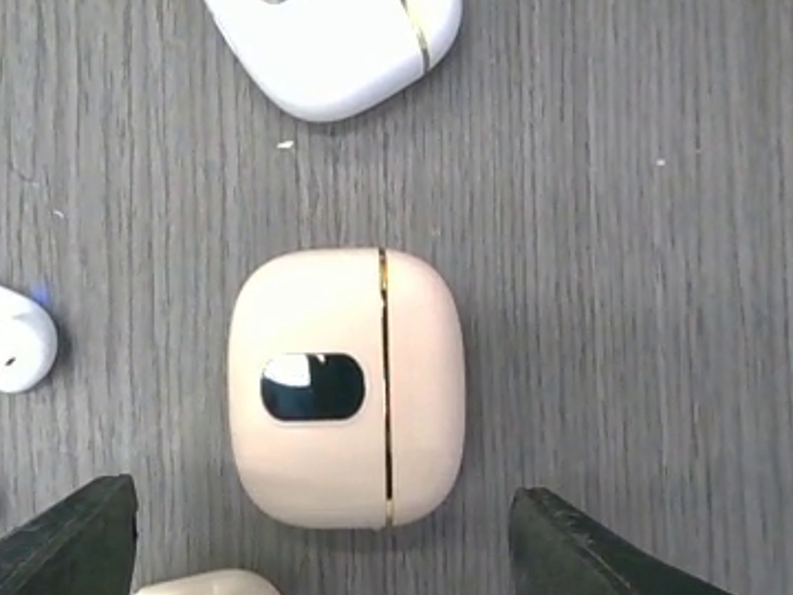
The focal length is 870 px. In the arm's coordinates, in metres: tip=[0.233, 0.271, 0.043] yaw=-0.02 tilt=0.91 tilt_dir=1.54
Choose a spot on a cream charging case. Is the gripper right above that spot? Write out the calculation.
Cream charging case: pixel (346, 384)
Spot straight below the gripper: (317, 504)
Gap right in the image ≈ 0.005 m
Gap up in the image ≈ 0.022 m
Image right, in the arm's axes = (cos(yaw), sin(yaw)) = (cos(-0.02), sin(-0.02)) = (1.000, -0.020)
Image up, in the arm's axes = (-sin(yaw), cos(yaw)) = (0.020, 1.000)
Move = gap right * image right + gap up * image up = 0.005 * (1.000, -0.020) + 0.022 * (0.020, 1.000) = (0.005, 0.022) m
Goal = tip + move = (0.233, 0.271) + (0.005, 0.022) = (0.238, 0.293) m
Length of the move = sqrt(0.005^2 + 0.022^2) = 0.023 m
Lined up (within 0.02 m)? 0.023 >= 0.02, so no
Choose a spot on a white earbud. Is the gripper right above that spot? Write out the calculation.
White earbud: pixel (14, 349)
Spot straight below the gripper: (317, 504)
Gap right in the image ≈ -0.060 m
Gap up in the image ≈ 0.029 m
Image right, in the arm's axes = (cos(yaw), sin(yaw)) = (cos(-0.02), sin(-0.02)) = (1.000, -0.020)
Image up, in the arm's axes = (-sin(yaw), cos(yaw)) = (0.020, 1.000)
Move = gap right * image right + gap up * image up = -0.060 * (1.000, -0.020) + 0.029 * (0.020, 1.000) = (-0.059, 0.030) m
Goal = tip + move = (0.233, 0.271) + (-0.059, 0.030) = (0.174, 0.301) m
Length of the move = sqrt((-0.059)^2 + 0.030^2) = 0.066 m
Lined up (within 0.02 m)? 0.066 >= 0.02, so no
